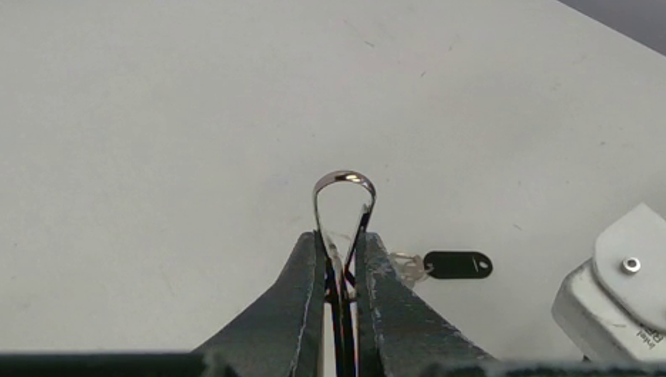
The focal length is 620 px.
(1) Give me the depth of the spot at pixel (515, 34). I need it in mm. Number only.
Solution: 666
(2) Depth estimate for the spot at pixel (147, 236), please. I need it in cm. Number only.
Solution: 40.5
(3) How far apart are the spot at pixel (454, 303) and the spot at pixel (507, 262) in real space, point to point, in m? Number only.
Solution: 0.057
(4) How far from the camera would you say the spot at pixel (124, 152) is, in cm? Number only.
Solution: 46.0
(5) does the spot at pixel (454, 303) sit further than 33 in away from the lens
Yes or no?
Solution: no
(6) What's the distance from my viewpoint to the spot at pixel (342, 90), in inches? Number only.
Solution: 21.7
